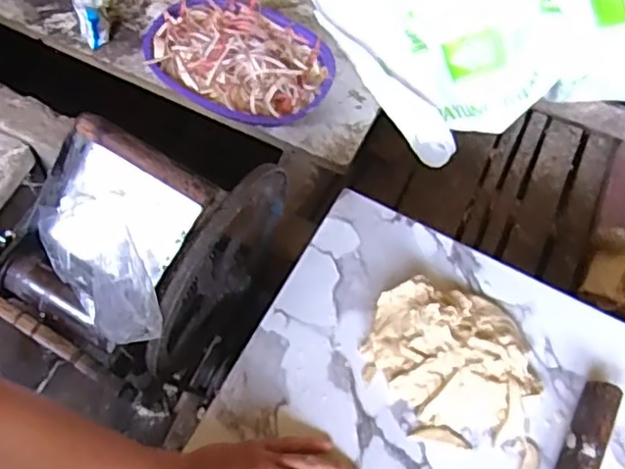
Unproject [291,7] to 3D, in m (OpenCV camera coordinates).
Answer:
(-0.042, -0.405, 1.166)

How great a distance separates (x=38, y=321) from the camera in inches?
25.80

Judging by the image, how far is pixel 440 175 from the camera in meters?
1.236

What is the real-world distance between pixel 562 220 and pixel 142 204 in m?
0.846

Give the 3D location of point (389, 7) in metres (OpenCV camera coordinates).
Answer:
(0.117, -0.362, 1.056)

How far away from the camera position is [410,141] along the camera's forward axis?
1.044m

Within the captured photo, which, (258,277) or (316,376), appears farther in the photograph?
(258,277)

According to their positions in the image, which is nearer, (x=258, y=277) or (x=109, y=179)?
(x=109, y=179)

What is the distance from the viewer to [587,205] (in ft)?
4.094

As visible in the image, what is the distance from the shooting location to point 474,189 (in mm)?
1241

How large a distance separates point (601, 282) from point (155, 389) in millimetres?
761

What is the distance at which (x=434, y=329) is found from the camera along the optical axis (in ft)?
2.140

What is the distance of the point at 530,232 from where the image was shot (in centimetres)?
121.7

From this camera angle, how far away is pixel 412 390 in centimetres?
64.6

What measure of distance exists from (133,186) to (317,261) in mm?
215

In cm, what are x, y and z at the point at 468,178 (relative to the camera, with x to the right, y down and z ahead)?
(28.6, -10.5, 124.5)

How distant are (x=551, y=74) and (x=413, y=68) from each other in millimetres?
208

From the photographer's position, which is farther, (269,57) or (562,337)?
(269,57)

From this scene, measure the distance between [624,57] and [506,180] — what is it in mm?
310

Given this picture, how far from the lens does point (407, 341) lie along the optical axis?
65.3 centimetres

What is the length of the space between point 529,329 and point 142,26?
2.640 feet
